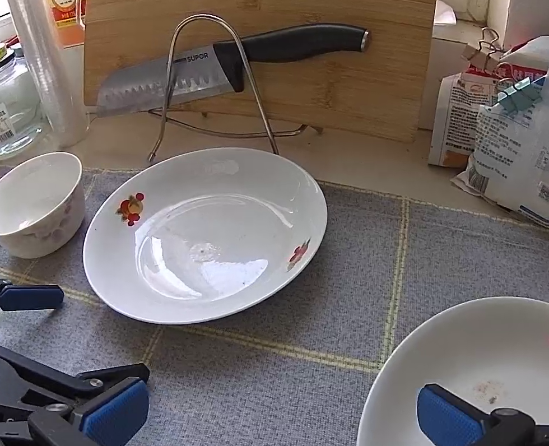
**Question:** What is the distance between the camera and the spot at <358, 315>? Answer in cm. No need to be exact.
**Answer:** 26 centimeters

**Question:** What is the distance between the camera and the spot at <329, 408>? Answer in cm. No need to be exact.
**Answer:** 22 centimeters

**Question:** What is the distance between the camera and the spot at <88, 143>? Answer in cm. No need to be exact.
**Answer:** 47 centimeters

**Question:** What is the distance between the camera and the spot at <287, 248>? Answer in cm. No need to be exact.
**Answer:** 30 centimeters

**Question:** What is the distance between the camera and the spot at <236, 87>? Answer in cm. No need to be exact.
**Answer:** 34 centimeters

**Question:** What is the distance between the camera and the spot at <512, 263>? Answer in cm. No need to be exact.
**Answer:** 28 centimeters

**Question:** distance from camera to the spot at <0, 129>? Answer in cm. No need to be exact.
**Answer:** 46 centimeters

